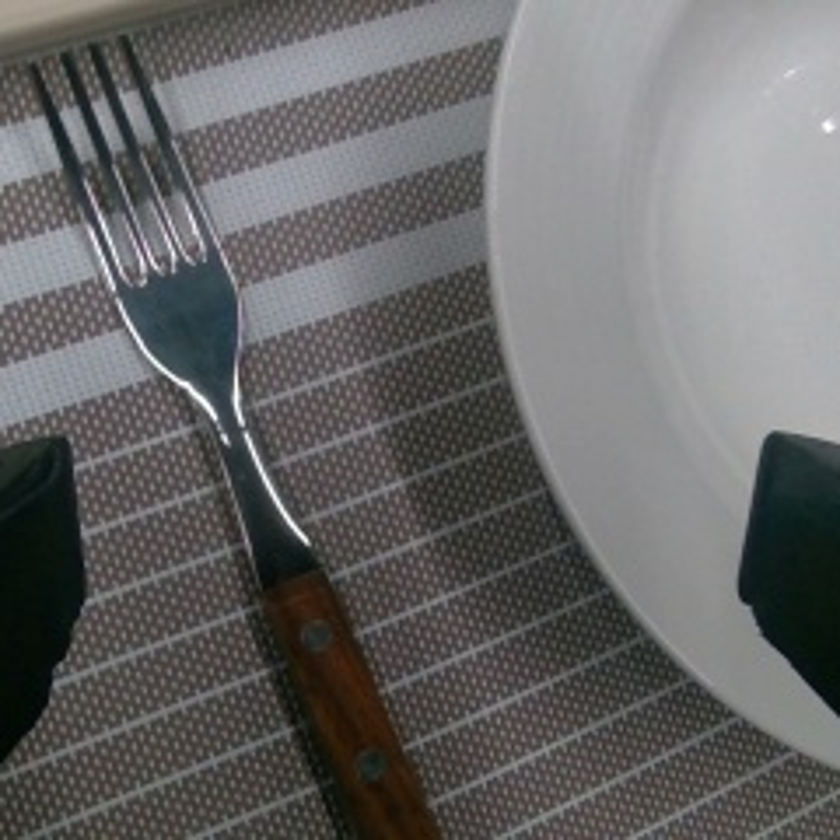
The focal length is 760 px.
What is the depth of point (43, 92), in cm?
15.1
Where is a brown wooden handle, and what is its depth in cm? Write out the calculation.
Pixel: (355, 736)
Edge pixels: (313, 729), (381, 699)
Span in the image = sqrt((381 - 313)^2 + (729 - 699)^2) = 74 px
Real span: about 1.4 cm
Distance = focal length * real span / span in the image = 760 * 1.4 / 74 = 14.4 cm
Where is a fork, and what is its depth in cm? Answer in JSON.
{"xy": [152, 236], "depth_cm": 15.4}
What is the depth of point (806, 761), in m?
0.17
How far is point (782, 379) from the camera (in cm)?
16.8
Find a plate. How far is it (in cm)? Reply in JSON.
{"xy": [785, 173], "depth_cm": 16.9}
